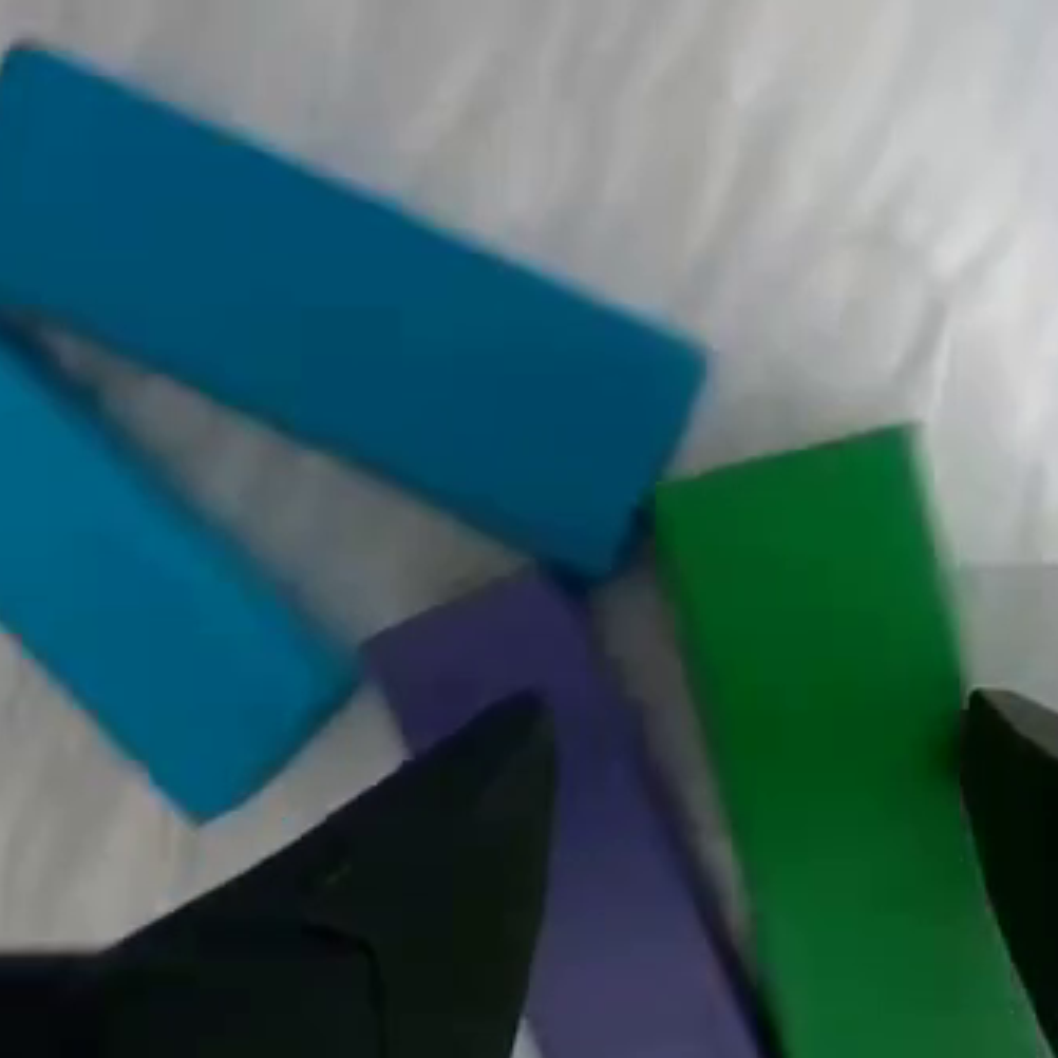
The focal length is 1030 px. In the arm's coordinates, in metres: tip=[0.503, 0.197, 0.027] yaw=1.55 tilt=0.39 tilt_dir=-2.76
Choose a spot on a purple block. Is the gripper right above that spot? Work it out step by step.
Purple block: at (578, 806)
Spot straight below the gripper: (754, 742)
Error right in the picture ≈ -0.020 m
Error up in the picture ≈ -0.008 m
Picture right, in the arm's axes = (cos(yaw), sin(yaw)) = (cos(1.55), sin(1.55)) = (0.021, 1.000)
Picture up, in the arm's axes = (-sin(yaw), cos(yaw)) = (-1.000, 0.021)
Move = error right × picture right + error up × picture up = -0.020 × (0.021, 1.000) + (-0.008) × (-1.000, 0.021) = (0.008, -0.020) m
Target = tip + move = (0.503, 0.197) + (0.008, -0.020) = (0.511, 0.177) m
Length of the move = √(0.008² + (-0.020)²) = 0.022 m
Lined up (within 0.02 m)? 0.022 ≥ 0.02, so no
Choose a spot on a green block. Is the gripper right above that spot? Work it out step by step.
Green block: at (831, 714)
Spot straight below the gripper: (754, 742)
Error right in the picture ≈ 0.009 m
Error up in the picture ≈ 0.003 m
Picture right, in the arm's axes = (cos(yaw), sin(yaw)) = (cos(1.55), sin(1.55)) = (0.021, 1.000)
Picture up, in the arm's axes = (-sin(yaw), cos(yaw)) = (-1.000, 0.021)
Move = error right × picture right + error up × picture up = 0.009 × (0.021, 1.000) + 0.003 × (-1.000, 0.021) = (-0.003, 0.009) m
Target = tip + move = (0.503, 0.197) + (-0.003, 0.009) = (0.500, 0.206) m
Length of the move = √((-0.003)² + 0.009²) = 0.009 m
Lined up (within 0.02 m)? 0.009 < 0.02, so yes
